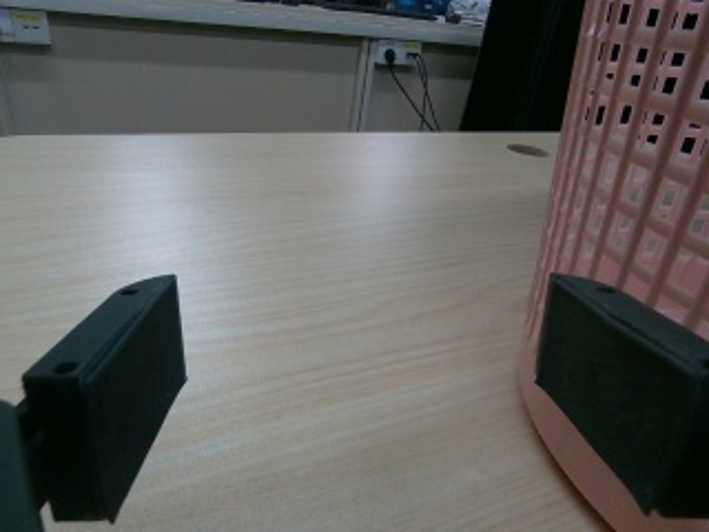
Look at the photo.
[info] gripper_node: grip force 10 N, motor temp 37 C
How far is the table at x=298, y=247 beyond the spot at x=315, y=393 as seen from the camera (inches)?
4.1 inches
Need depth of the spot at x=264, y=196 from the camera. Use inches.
14.3 inches
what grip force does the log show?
10 N
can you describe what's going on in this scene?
a gripper with two dark fingers is over a light wood-grain tabletop, with a holey pink plastic item on the right. behind it there's another desk against a grey panel, with some sockets and black cables.
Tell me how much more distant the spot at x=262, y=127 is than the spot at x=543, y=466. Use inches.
61.1 inches
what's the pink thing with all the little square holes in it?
it's a pink plastic basket.
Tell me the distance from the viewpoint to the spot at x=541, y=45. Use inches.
51.0 inches
